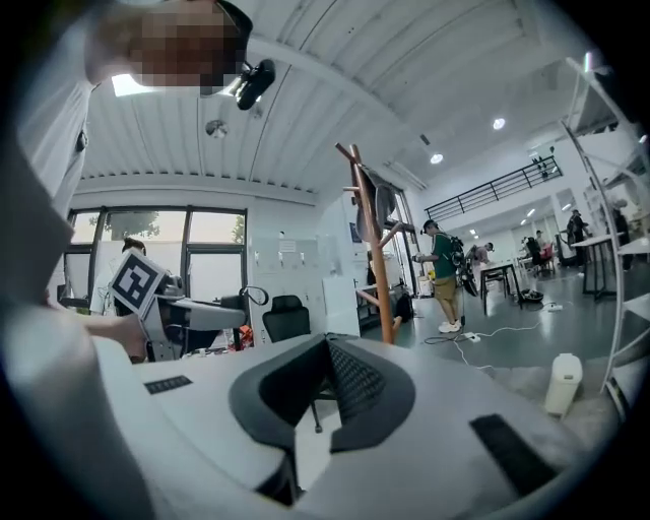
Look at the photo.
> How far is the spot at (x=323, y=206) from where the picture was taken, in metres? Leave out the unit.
2.75
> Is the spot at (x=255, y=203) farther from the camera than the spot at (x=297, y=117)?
Yes.
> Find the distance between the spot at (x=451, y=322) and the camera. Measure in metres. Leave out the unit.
1.72
